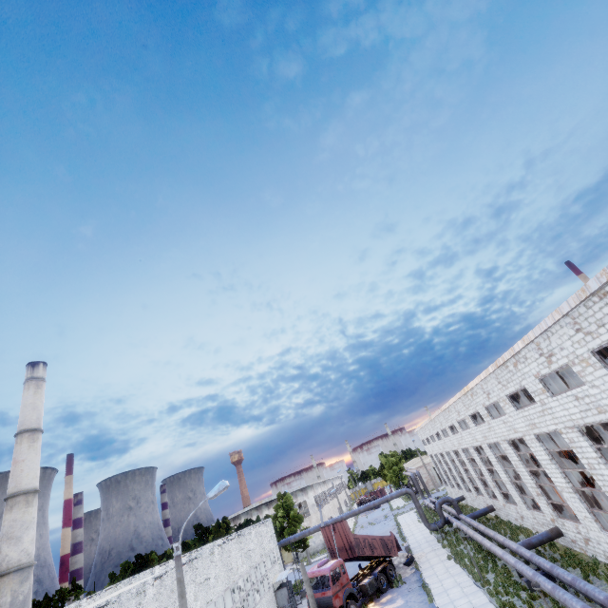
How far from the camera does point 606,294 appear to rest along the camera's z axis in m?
10.6

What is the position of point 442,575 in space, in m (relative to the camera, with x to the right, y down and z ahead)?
(10.93, 21.45, 24.05)

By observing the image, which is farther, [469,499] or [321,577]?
[469,499]

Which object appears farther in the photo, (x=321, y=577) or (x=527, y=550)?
(x=321, y=577)

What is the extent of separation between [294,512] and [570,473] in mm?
34766

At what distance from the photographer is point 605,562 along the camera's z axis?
671 inches

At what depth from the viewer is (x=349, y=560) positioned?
88.7 feet

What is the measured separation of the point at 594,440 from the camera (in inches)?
590

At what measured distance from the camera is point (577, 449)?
607 inches

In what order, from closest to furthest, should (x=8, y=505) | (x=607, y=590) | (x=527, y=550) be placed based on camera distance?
1. (x=607, y=590)
2. (x=527, y=550)
3. (x=8, y=505)

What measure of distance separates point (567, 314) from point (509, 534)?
75.5ft

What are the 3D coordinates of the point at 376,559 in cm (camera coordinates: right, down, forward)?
(671, 2355, 2806)

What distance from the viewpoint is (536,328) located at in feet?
47.0

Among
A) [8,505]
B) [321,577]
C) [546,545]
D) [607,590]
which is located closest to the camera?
[607,590]

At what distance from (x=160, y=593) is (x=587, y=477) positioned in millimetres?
34166

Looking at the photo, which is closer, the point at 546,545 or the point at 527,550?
the point at 527,550

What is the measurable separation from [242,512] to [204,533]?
16.4 metres

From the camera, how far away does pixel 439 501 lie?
112 ft

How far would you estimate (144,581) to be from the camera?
16.2 m

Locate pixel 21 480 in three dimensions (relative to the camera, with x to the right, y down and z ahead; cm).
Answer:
(-2840, 1771, 3055)

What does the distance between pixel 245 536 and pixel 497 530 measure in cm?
2278

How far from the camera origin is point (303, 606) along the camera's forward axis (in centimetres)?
3006

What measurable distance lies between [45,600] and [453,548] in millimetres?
45518
